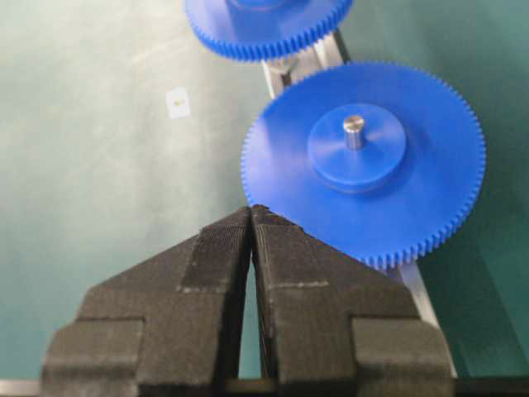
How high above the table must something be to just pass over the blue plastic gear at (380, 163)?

7.6 cm

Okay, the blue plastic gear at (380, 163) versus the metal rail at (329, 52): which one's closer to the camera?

The blue plastic gear

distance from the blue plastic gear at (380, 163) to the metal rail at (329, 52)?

14.3 cm

